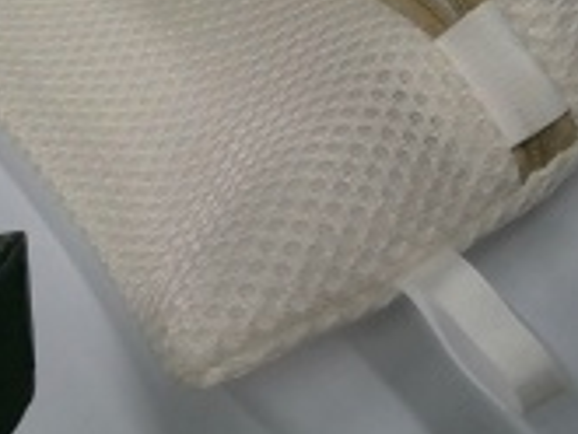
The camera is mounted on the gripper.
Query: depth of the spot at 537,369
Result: Looking through the camera, the spot at 537,369 is about 5 inches away.
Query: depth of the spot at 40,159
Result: Looking through the camera, the spot at 40,159 is about 6 inches away.
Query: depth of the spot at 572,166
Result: Looking through the camera, the spot at 572,166 is about 5 inches away.
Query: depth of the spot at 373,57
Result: Looking through the camera, the spot at 373,57 is about 6 inches away.
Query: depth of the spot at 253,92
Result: Looking through the camera, the spot at 253,92 is about 6 inches away.
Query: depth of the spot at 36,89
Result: Looking through the camera, the spot at 36,89 is about 7 inches away.
